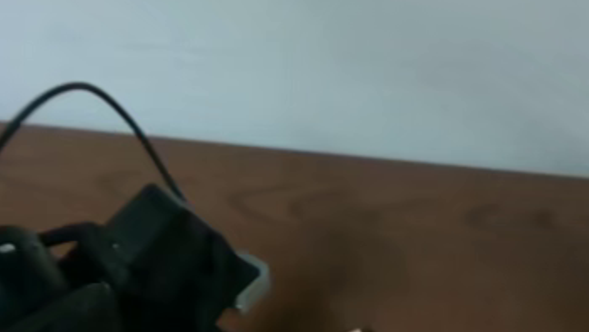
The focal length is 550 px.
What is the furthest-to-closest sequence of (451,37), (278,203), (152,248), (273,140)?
1. (273,140)
2. (278,203)
3. (451,37)
4. (152,248)

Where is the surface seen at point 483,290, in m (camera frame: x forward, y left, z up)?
(0.642, -0.228, -0.150)

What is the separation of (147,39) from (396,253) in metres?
0.474

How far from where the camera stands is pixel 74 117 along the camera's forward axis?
96.3cm

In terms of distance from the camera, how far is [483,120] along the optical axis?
74.3cm

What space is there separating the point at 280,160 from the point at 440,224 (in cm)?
26.3

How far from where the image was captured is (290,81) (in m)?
0.801

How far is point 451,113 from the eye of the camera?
751 mm

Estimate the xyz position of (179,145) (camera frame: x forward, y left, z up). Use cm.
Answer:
(89.4, 17.7, 3.3)

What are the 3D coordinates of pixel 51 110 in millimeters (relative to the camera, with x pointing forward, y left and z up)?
(973, 399, 95)

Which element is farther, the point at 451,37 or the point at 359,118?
the point at 359,118

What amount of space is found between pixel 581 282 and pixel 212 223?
0.482 meters

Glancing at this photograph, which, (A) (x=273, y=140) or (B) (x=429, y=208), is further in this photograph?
(A) (x=273, y=140)

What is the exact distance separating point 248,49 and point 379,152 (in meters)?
0.249

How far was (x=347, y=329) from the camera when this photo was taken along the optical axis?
63.9 centimetres

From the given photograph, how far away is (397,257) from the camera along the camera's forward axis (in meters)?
0.693

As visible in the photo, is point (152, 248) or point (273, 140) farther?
point (273, 140)

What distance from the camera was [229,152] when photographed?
87.0 cm

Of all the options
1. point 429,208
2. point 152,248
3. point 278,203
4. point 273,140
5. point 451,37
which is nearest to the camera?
point 152,248

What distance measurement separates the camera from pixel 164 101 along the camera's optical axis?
2.953ft

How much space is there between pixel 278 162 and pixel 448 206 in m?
0.263

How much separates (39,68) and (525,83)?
75.6 centimetres

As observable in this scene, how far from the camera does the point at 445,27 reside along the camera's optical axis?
2.201 ft
